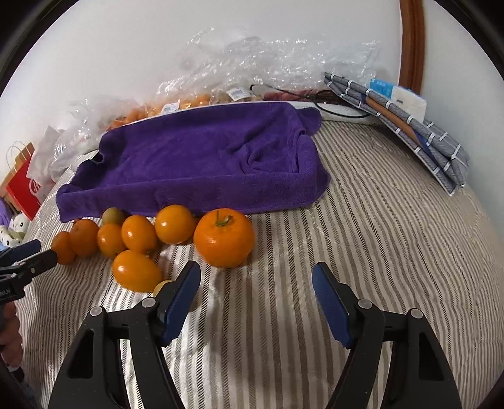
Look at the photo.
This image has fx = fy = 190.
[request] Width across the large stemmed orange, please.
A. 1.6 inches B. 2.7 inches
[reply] A.
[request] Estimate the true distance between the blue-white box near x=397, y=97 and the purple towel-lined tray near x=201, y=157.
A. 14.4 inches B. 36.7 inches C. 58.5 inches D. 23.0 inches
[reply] A.
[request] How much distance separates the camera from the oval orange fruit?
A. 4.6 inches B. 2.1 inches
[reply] A.
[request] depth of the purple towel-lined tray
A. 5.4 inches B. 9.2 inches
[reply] B.
